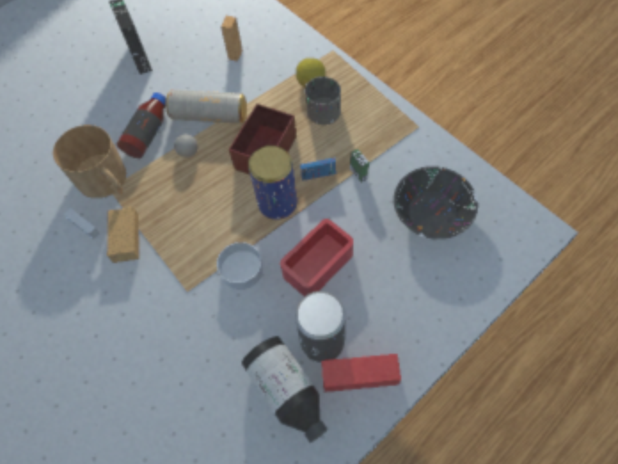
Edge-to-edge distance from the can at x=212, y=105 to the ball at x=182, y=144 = 3.7 cm
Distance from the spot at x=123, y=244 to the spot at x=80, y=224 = 8.9 cm
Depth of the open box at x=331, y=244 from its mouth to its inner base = 4.0 cm
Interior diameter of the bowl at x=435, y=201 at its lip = 12.6 cm
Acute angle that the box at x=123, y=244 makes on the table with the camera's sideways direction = 82°
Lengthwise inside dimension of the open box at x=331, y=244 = 9.5 cm
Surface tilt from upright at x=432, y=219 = 90°
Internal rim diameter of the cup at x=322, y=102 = 6.2 cm
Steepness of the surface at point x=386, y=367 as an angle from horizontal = 0°
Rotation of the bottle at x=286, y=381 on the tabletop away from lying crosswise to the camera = 55°
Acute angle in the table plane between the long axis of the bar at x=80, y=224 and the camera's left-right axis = 38°
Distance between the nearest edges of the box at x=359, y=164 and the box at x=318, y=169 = 2.6 cm
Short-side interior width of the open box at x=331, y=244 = 4.9 cm
